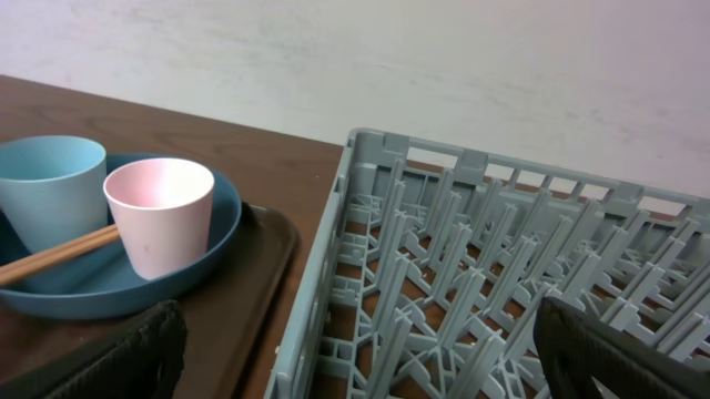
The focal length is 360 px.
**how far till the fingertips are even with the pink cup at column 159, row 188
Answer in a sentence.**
The approach-axis offset between the TCP and the pink cup at column 159, row 188 is 8.2 inches.

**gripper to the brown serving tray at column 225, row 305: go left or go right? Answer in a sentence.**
To reach the brown serving tray, the hand has to go left.

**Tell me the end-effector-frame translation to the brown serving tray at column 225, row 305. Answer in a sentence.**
The hand-frame displacement from the fingertips to the brown serving tray at column 225, row 305 is 4.1 inches to the left, 5.1 inches down and 6.2 inches forward.

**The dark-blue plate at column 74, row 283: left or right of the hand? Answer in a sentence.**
The dark-blue plate lies to the gripper's left.

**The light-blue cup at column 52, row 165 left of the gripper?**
yes

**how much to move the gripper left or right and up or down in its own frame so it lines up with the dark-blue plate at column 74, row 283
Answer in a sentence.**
Aligning the claw with the dark-blue plate at column 74, row 283 in the end effector's frame takes 8.6 inches to the left and 4.2 inches down.

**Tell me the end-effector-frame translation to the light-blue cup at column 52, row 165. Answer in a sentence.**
Measured from the fingertips in the end effector's frame, the light-blue cup at column 52, row 165 lies 10.0 inches to the left, 1.1 inches down and 8.3 inches forward.

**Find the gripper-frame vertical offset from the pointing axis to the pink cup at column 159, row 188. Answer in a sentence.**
For the arm to point straight at the pink cup at column 159, row 188, its up/down shift in the gripper's frame is 1.9 inches down.

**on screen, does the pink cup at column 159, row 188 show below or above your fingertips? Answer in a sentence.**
In the picture, the pink cup at column 159, row 188 is above the fingertips.

